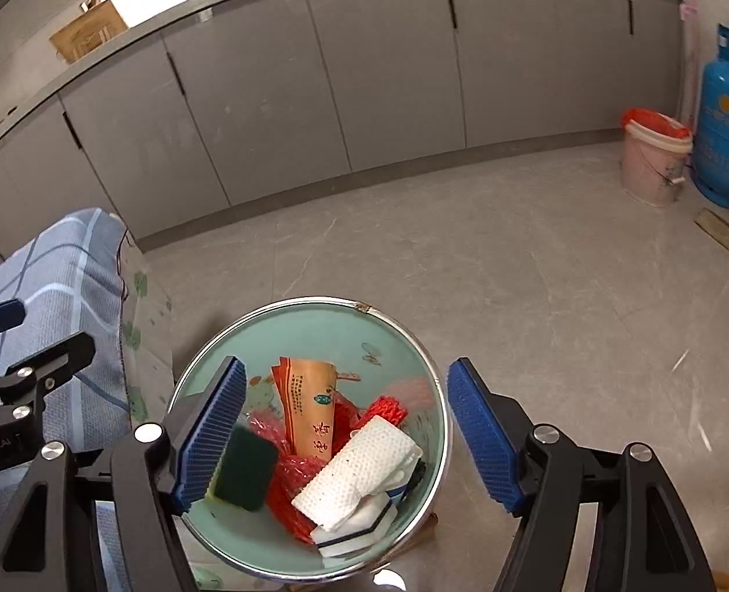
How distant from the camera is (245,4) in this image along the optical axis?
2.243ft

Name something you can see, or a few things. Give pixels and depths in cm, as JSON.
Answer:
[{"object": "white textured cloth", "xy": [358, 472], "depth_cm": 26.0}, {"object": "mint-green basin", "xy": [309, 301], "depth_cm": 28.8}, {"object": "orange packet", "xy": [312, 402], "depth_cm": 30.8}]

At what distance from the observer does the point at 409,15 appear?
77.8cm

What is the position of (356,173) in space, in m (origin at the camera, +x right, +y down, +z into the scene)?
(-0.025, -0.404, 1.135)

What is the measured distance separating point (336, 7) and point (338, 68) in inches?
7.44

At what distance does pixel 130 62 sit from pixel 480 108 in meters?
1.114

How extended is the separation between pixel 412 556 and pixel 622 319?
25.46 inches

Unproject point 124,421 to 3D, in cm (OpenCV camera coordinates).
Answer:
(-19.7, 10.9, 23.7)

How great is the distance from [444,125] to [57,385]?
1.181 m

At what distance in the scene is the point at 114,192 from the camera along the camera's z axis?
3.234ft

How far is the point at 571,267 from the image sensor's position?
792 mm

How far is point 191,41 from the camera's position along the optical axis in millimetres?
721

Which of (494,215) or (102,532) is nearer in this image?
(102,532)

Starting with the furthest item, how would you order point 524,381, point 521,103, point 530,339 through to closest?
point 521,103 > point 530,339 > point 524,381

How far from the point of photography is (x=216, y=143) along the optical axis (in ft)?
3.170

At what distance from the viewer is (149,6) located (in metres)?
0.920

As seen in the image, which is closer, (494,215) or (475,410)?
(475,410)

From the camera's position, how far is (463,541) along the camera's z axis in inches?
17.46
